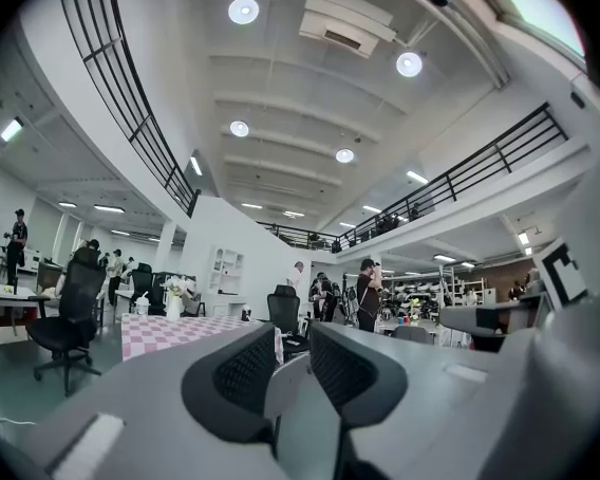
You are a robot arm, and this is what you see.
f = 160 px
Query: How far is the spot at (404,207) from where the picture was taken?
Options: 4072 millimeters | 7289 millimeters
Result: 4072 millimeters
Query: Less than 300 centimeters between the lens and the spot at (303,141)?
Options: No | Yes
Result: No
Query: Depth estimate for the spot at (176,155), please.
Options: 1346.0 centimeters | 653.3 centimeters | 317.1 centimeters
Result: 317.1 centimeters
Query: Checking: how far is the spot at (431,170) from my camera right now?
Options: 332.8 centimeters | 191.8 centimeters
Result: 332.8 centimeters
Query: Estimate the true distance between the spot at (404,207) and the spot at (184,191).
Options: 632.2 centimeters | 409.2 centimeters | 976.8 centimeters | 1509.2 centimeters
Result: 632.2 centimeters
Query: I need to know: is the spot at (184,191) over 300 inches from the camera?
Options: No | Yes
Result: No
